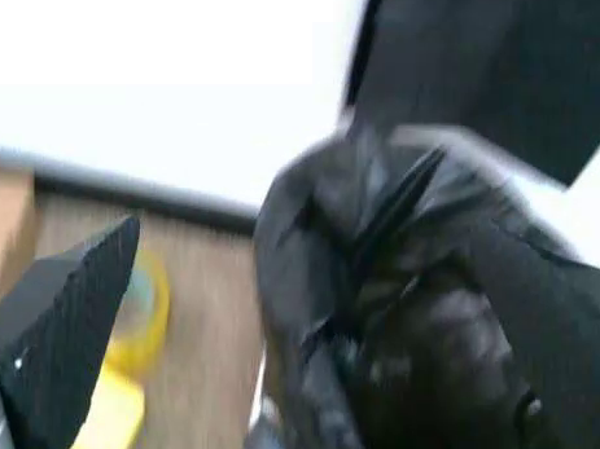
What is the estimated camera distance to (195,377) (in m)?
0.479

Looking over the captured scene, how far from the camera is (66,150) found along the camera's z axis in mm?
598

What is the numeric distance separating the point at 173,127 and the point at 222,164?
3.21 inches

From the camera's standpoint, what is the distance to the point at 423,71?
1.510ft

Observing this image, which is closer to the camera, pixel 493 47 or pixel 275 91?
pixel 493 47

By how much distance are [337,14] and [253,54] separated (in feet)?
0.358

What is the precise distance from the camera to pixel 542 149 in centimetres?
52.9

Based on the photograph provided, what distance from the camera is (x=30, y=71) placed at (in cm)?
52.4

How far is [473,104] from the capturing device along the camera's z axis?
49.2cm

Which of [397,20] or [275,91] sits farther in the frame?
[275,91]

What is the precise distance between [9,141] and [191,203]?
27.1cm

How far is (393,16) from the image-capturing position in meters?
0.419

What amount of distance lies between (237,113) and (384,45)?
221 millimetres

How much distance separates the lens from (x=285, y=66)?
541 millimetres

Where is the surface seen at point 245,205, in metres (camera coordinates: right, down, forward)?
(-0.084, -0.022, 0.637)

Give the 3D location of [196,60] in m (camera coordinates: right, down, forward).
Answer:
(-0.133, -0.158, 0.529)
